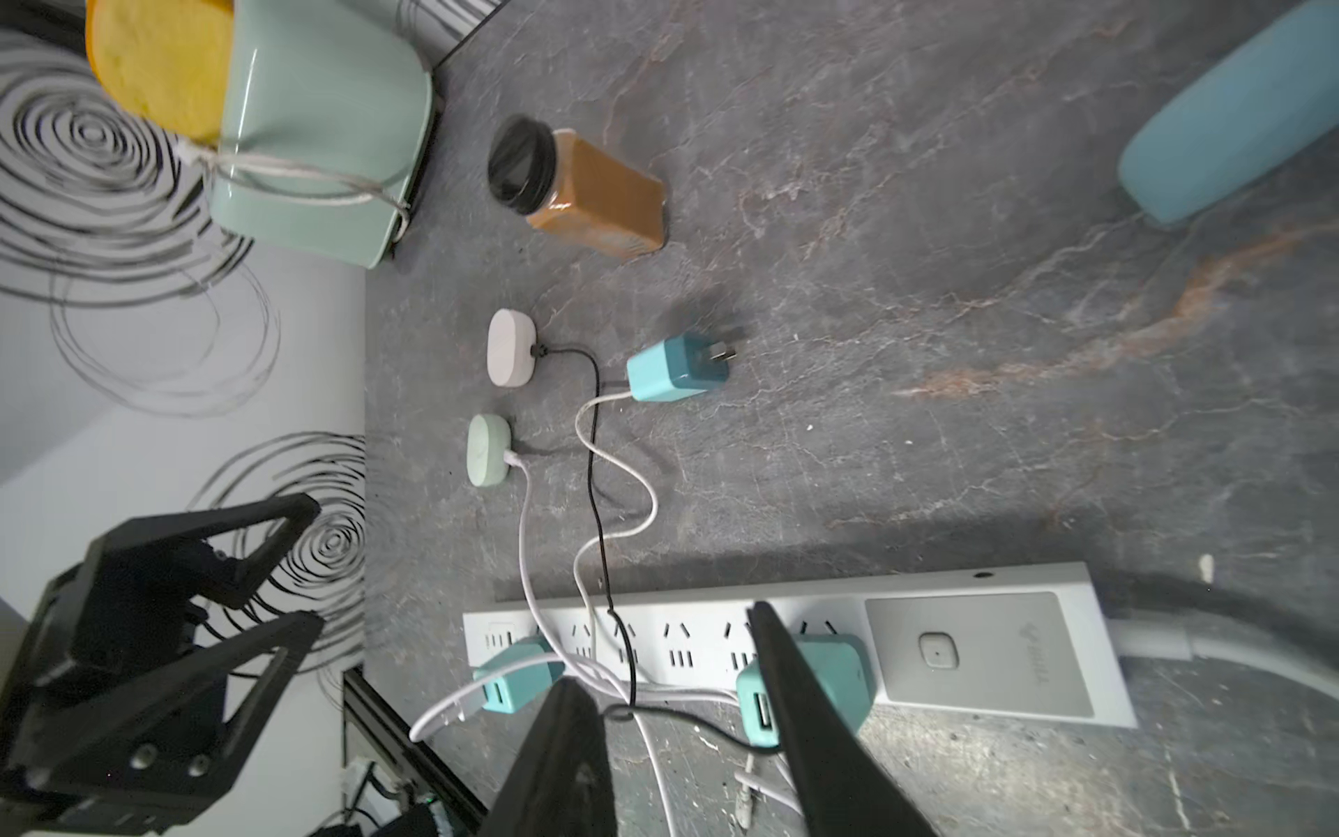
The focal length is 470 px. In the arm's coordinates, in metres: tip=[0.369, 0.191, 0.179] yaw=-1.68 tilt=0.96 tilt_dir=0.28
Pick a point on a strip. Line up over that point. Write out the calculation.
Strip: pixel (978, 653)
Where the gripper would land: (817, 655)
Offset right in the picture ~ 0.059 m
Offset up in the picture ~ 0.002 m
Picture right, in the arm's axes = (cos(yaw), sin(yaw)) = (cos(-1.68), sin(-1.68)) = (-0.109, -0.994)
Picture up, in the arm's axes = (-sin(yaw), cos(yaw)) = (0.994, -0.109)
Move = offset right * picture right + offset up * picture up = 0.059 * (-0.109, -0.994) + 0.002 * (0.994, -0.109) = (-0.004, -0.059) m
Goal = tip + move = (0.369, 0.191) + (-0.004, -0.059) = (0.365, 0.132) m
Distance to move = sqrt((-0.004)**2 + (-0.059)**2) = 0.059 m
Lined up before moving (within 0.02 m)? 0.059 >= 0.02, so no
